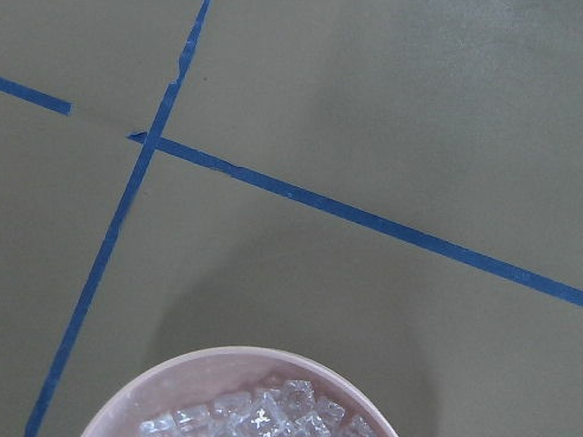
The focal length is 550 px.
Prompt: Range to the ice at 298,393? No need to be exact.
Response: About 34 centimeters.

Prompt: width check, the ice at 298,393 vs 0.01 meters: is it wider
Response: Yes.

